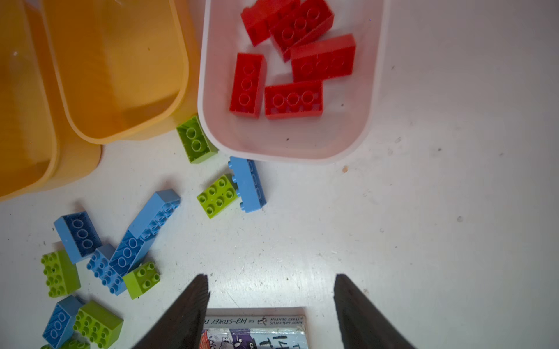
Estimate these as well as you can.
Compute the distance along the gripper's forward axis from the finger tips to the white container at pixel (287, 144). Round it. approx. 0.17m
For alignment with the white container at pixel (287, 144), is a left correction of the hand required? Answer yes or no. no
